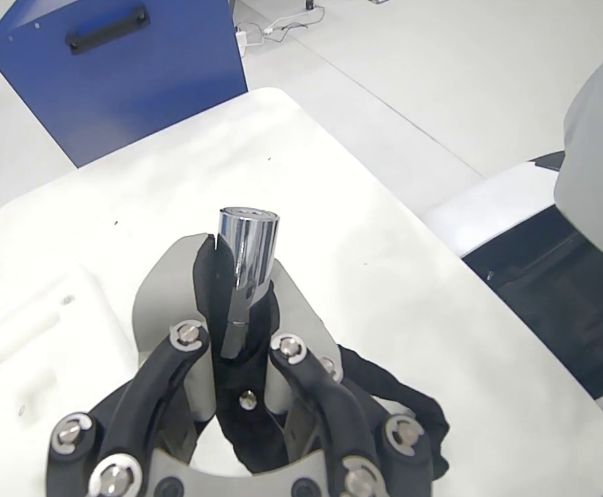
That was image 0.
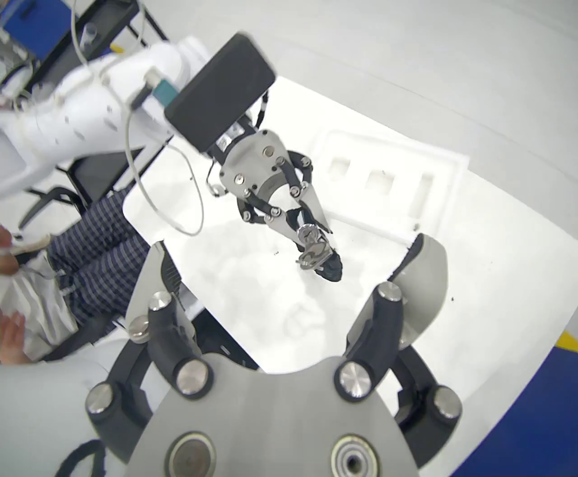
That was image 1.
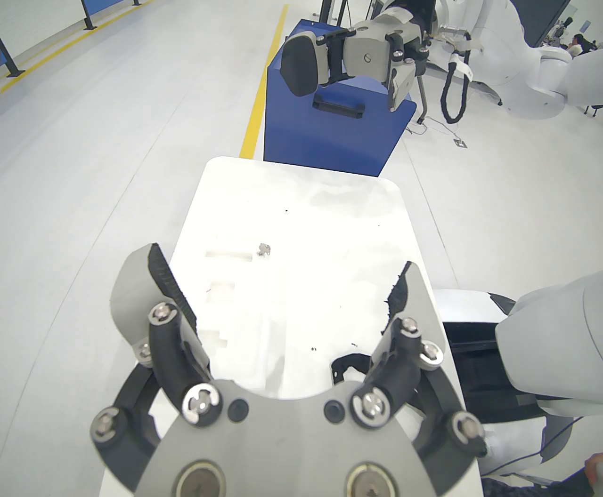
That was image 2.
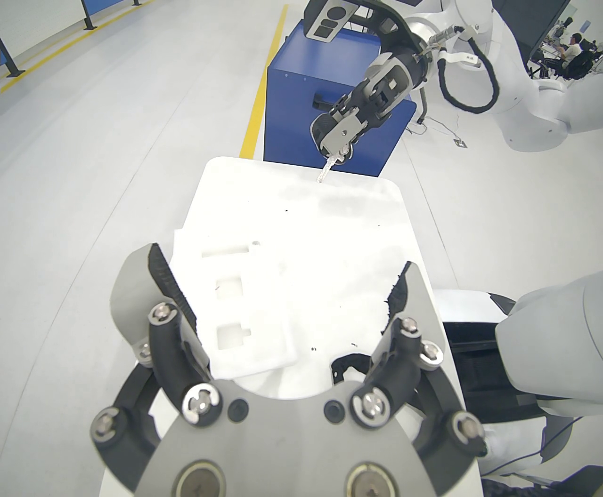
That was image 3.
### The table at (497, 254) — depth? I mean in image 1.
The photo places the table at (497, 254) at a depth of 39.2 cm.

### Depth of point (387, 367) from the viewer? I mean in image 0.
Relative to the camera, point (387, 367) sits at a depth of 30.7 cm.

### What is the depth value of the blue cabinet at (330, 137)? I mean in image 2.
The depth of the blue cabinet at (330, 137) is 68.1 cm.

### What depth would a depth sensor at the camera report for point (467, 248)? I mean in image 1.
Seen from the camera, point (467, 248) lies at a depth of 40.8 cm.

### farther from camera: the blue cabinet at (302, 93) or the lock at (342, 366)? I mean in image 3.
Given the blue cabinet at (302, 93) and the lock at (342, 366), the farther one from the lens is the blue cabinet.

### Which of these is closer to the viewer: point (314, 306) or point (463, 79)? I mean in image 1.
Point (314, 306) and point (463, 79) differ in depth, and the closer of them is point (314, 306).

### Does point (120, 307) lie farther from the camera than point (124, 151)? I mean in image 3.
no

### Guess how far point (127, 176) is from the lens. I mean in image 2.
The estimated depth of point (127, 176) from the camera is 138.3 cm.

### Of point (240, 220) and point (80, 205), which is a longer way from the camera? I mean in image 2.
For point (240, 220) versus point (80, 205), the deeper object is point (80, 205).

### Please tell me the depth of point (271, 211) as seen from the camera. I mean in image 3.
The distance between the lens and point (271, 211) is 59.4 cm.

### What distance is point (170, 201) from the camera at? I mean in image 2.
Relative to the camera, point (170, 201) sits at a depth of 132.9 cm.

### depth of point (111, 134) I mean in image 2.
The camera is separated from point (111, 134) by 157.8 cm.

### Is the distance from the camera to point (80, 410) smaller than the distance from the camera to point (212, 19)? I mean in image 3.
yes

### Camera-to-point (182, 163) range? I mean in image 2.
The distance from the camera to point (182, 163) comes out to 150.2 cm.

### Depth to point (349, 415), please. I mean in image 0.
Point (349, 415) lies at roughly 7.4 cm from the camera.

